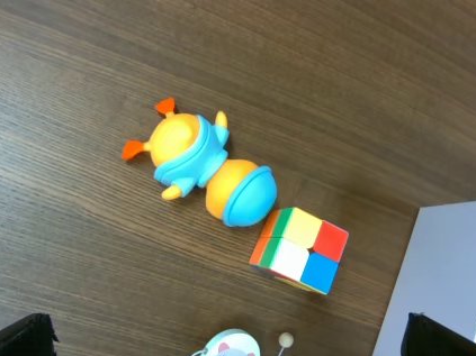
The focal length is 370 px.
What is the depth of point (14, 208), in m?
0.27
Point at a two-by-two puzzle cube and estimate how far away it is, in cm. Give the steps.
Position in the image: (301, 245)
Endpoints: (287, 281), (314, 217)
Apparent size = √((314 − 287)² + (281 − 217)²) = 69 px
Real size ≈ 5.1 cm
Depth = focal length × real size ÷ apparent size = 370 × 5.1 ÷ 69 = 27.3 cm
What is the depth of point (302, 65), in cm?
33.9
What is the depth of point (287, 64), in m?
0.34
